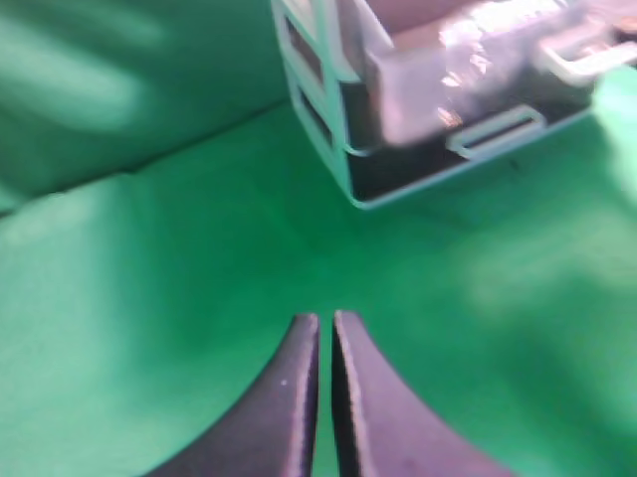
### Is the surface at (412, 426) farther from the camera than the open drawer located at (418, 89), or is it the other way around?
the open drawer located at (418, 89)

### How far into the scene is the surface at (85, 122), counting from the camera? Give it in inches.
24 in

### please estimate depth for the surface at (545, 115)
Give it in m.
0.59 m

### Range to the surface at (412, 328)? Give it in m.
0.49 m

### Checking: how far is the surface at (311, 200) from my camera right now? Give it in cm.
61 cm

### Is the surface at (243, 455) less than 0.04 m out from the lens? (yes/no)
no

